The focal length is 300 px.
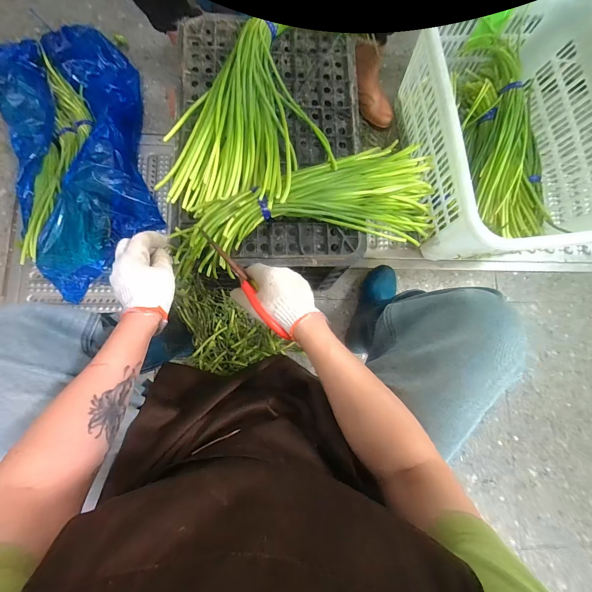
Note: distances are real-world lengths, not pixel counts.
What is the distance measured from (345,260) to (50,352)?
434mm

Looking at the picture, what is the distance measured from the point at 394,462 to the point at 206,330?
501 millimetres

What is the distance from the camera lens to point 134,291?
38.0 cm

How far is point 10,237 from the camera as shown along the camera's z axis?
74.9 centimetres

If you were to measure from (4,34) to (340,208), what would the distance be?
3.704ft

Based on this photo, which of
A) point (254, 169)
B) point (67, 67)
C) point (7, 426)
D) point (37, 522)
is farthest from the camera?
point (67, 67)

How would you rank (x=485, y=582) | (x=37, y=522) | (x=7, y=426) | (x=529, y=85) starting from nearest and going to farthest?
(x=485, y=582)
(x=37, y=522)
(x=7, y=426)
(x=529, y=85)

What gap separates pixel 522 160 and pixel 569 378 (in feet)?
1.926

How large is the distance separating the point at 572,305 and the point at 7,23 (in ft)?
5.842

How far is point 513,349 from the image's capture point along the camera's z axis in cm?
32.5

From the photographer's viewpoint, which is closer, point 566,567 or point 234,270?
point 234,270

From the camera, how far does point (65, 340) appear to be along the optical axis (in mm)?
389

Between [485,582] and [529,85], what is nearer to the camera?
[485,582]

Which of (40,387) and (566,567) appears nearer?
(40,387)

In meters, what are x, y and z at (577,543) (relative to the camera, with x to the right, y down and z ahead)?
(0.692, 0.609, 0.750)

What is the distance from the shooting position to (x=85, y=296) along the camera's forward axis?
750mm

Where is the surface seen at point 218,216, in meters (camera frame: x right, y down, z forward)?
(-0.119, -0.123, 0.470)

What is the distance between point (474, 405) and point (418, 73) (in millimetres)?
753

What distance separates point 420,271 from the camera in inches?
32.31

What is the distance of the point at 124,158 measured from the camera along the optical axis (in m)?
0.744

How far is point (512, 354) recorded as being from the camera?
1.066ft

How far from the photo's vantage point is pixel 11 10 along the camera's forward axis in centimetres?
86.3

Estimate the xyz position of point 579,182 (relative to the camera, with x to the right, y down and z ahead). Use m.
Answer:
(0.725, -0.290, 0.781)
